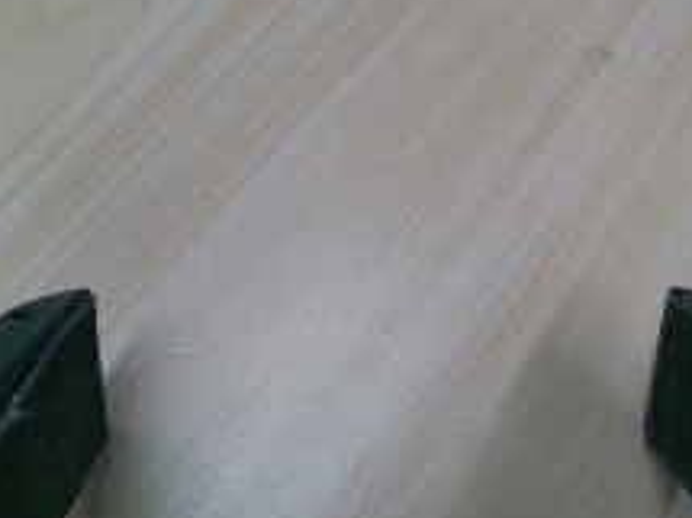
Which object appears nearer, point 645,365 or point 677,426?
point 677,426

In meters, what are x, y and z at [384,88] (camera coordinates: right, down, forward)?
(0.007, -0.034, 0.140)

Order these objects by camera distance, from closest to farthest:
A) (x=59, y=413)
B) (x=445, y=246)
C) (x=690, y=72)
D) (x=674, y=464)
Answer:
(x=59, y=413)
(x=674, y=464)
(x=445, y=246)
(x=690, y=72)

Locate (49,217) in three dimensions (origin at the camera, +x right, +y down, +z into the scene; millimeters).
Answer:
(-53, -7, 121)

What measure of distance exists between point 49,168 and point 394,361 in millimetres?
72

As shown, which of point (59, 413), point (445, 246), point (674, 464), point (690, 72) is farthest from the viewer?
point (690, 72)

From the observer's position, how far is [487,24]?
0.496 ft

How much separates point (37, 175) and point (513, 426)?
94mm

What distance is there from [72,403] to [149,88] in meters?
0.08

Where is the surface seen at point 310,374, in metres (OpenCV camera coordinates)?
(-0.006, 0.018, 0.110)

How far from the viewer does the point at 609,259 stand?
4.86 inches

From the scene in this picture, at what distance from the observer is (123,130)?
0.433 ft

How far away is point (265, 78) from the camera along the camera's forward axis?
0.14 metres

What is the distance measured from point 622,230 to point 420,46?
55 mm

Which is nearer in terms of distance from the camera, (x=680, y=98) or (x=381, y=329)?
(x=381, y=329)

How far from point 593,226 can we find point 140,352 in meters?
0.08

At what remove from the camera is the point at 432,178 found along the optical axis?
13.0 centimetres

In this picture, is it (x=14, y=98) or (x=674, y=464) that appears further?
(x=14, y=98)

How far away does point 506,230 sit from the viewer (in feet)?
0.41

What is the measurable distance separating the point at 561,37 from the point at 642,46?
0.054 feet

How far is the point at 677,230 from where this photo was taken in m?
0.13

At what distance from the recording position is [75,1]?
148 millimetres

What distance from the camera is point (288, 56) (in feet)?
0.47
